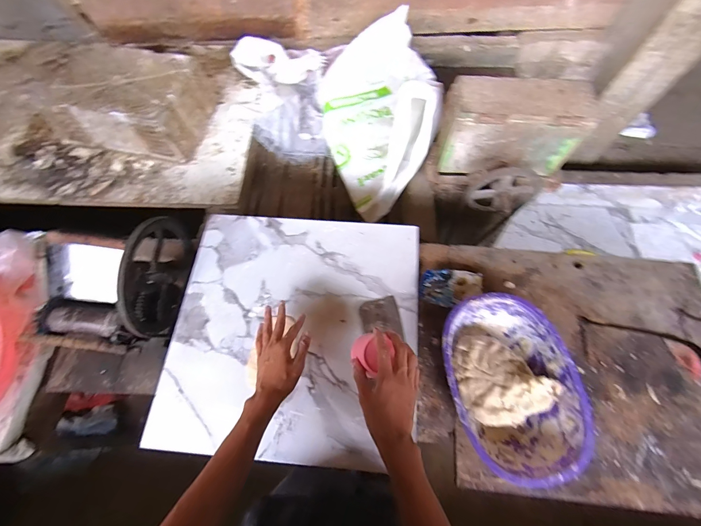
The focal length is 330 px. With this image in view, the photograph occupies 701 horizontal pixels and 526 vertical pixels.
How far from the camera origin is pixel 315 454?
1.917 ft

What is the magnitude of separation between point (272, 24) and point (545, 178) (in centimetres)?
124.8

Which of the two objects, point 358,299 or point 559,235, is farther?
point 559,235

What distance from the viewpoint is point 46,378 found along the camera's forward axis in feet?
2.927

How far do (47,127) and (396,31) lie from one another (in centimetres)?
132.6

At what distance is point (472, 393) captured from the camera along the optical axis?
586mm

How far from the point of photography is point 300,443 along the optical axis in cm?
59.2

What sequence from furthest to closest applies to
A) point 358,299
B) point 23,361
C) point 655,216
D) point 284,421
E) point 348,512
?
1. point 655,216
2. point 23,361
3. point 358,299
4. point 284,421
5. point 348,512

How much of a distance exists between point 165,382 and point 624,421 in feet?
2.860

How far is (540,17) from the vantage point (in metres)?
1.404

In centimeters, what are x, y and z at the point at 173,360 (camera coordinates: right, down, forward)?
(-35.4, 19.6, 66.1)

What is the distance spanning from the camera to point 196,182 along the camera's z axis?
110.1 centimetres

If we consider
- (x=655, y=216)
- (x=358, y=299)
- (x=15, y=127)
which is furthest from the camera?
(x=655, y=216)

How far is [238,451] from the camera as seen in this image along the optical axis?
453 mm

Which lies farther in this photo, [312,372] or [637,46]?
[637,46]

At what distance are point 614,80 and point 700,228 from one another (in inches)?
38.79

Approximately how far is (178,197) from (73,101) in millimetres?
450

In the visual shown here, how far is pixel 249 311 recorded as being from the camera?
0.695 meters

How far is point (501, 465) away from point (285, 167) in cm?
118.3

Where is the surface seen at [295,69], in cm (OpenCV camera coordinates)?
(-21.8, -76.2, 129.7)

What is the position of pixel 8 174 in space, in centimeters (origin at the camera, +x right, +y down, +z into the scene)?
(-115.0, -29.7, 111.2)

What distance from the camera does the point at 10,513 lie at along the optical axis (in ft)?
3.694

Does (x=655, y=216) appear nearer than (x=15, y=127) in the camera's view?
No
